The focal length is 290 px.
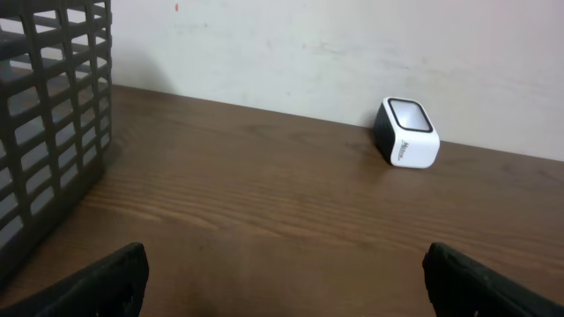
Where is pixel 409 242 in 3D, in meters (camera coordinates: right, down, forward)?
(0.153, 0.103, 0.351)

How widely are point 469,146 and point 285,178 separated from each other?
1.565ft

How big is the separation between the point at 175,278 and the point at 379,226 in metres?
0.24

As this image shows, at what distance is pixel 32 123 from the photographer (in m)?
0.21

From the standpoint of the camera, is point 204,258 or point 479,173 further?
point 479,173

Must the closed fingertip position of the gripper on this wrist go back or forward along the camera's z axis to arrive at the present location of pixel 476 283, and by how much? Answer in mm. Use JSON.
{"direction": "back", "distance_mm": 26}

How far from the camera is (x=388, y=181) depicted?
0.46 meters

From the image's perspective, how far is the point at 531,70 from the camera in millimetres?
553

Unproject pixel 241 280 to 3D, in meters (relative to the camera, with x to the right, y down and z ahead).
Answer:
(-0.040, 0.114, 0.268)

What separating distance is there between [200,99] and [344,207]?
1.239ft

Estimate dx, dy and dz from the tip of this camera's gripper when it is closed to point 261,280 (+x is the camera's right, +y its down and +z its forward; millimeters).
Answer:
(-22, 82, 176)

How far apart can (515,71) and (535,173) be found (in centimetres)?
21.4

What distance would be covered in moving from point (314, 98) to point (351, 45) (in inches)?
4.78

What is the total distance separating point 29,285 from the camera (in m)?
0.23

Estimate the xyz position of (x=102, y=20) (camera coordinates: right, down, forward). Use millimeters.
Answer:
(-174, -133, 271)

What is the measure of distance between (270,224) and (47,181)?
8.43 inches

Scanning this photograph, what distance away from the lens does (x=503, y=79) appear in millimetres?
563

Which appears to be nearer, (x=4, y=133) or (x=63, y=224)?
(x=4, y=133)

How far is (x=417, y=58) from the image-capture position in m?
0.54

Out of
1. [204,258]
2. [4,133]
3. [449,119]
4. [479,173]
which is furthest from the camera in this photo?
[449,119]

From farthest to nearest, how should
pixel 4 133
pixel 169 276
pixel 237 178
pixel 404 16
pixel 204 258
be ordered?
pixel 404 16 > pixel 237 178 > pixel 204 258 > pixel 169 276 > pixel 4 133

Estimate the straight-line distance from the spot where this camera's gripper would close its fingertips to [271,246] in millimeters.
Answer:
222

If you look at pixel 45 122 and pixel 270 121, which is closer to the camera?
pixel 45 122

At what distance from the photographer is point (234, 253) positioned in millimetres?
292

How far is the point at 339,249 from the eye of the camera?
32.2 centimetres

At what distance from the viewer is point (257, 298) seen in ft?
0.84

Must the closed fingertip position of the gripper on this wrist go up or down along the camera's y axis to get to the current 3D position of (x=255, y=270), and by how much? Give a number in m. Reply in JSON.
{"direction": "down", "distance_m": 0.076}
